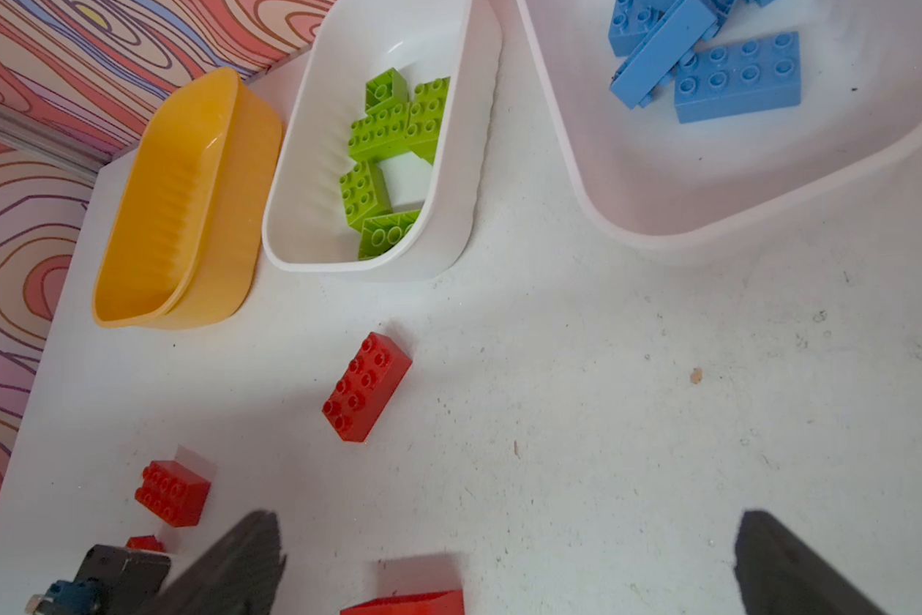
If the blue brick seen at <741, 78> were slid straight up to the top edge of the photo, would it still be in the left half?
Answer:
no
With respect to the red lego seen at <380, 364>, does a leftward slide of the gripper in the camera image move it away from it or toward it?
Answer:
toward it
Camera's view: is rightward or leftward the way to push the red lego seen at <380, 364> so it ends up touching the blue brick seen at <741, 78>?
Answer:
rightward
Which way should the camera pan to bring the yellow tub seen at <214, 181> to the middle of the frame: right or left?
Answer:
left
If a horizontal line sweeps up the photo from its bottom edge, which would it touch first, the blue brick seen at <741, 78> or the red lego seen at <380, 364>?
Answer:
the red lego
